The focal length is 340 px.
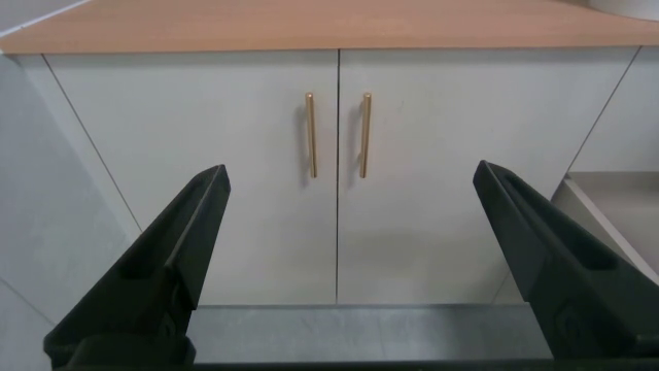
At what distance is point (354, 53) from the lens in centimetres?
43.6

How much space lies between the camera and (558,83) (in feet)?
1.55

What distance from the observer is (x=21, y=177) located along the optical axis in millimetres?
446

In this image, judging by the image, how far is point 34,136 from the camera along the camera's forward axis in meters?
0.46

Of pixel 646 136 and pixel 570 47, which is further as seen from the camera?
pixel 646 136

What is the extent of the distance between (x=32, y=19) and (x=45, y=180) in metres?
0.24

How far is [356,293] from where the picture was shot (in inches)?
33.39

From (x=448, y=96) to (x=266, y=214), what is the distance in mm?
381

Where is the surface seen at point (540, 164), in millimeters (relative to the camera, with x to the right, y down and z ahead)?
(367, -38, 572)

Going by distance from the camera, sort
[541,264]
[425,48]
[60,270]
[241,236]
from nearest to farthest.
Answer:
[541,264] → [425,48] → [60,270] → [241,236]

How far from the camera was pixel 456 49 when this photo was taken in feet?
1.43

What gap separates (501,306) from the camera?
3.270ft

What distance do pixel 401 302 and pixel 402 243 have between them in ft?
0.83

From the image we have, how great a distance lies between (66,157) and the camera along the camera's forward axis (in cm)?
51.9

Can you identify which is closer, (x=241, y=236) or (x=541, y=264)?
(x=541, y=264)

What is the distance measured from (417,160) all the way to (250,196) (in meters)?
0.30

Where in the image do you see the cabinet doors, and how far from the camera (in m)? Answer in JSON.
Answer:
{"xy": [344, 155], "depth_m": 0.551}

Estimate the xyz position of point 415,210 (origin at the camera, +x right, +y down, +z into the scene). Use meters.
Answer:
(0.169, 0.046, 0.644)
